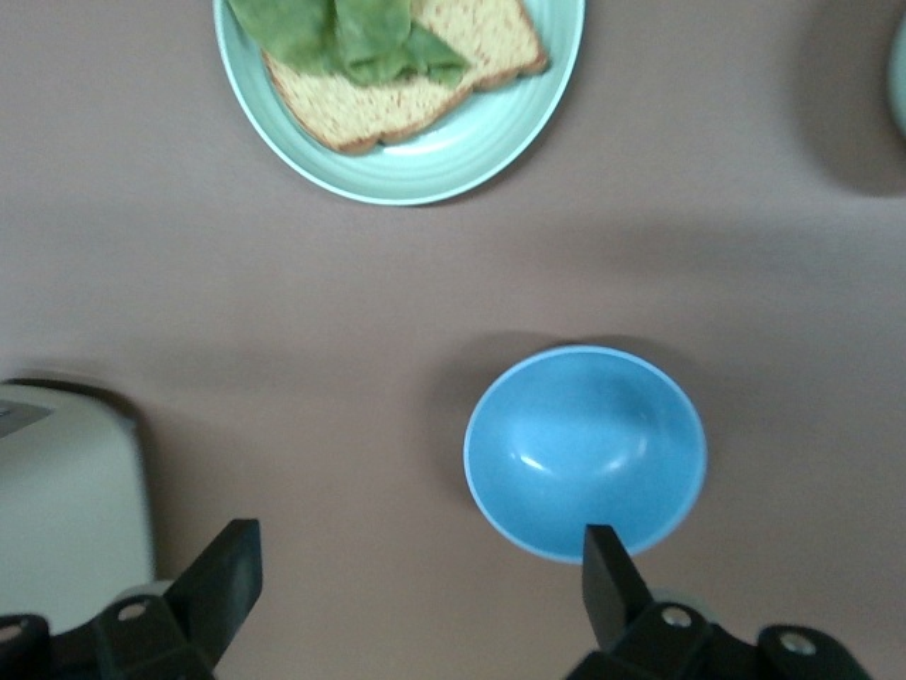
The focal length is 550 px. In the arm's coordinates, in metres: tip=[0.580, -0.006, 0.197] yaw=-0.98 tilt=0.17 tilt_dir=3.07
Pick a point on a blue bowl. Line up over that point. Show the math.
Blue bowl: pixel (583, 438)
Spot straight below the gripper: (473, 371)
Gap right in the picture ≈ 0.072 m
Gap up in the picture ≈ -0.042 m
Picture right, in the arm's axes = (cos(yaw), sin(yaw)) = (cos(-0.98), sin(-0.98)) = (0.557, -0.830)
Picture up, in the arm's axes = (-sin(yaw), cos(yaw)) = (0.830, 0.557)
Move = gap right · picture right + gap up · picture up = 0.072 · (0.557, -0.830) + (-0.042) · (0.830, 0.557) = (0.005, -0.083) m
Goal = tip + move = (0.580, -0.006) + (0.005, -0.083) = (0.585, -0.089) m
Distance to move = √(0.005² + (-0.083)²) = 0.083 m
Lined up to begin with (within 0.02 m)? 0.083 ≥ 0.02, so no
